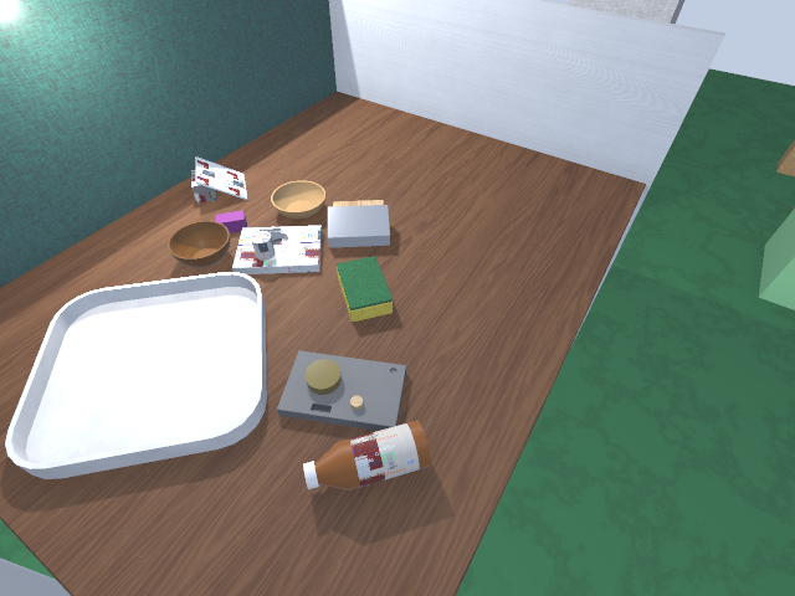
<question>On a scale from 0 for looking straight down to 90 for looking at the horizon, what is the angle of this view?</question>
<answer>42°</answer>
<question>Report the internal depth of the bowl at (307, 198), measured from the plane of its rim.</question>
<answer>3.2 cm</answer>
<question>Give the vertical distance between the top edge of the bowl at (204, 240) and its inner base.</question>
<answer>4.3 cm</answer>
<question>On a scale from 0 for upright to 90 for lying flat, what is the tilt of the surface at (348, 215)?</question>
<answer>75°</answer>
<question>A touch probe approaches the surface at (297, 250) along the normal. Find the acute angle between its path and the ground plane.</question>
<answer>90°</answer>
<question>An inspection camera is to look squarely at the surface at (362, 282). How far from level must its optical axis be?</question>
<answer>90°</answer>
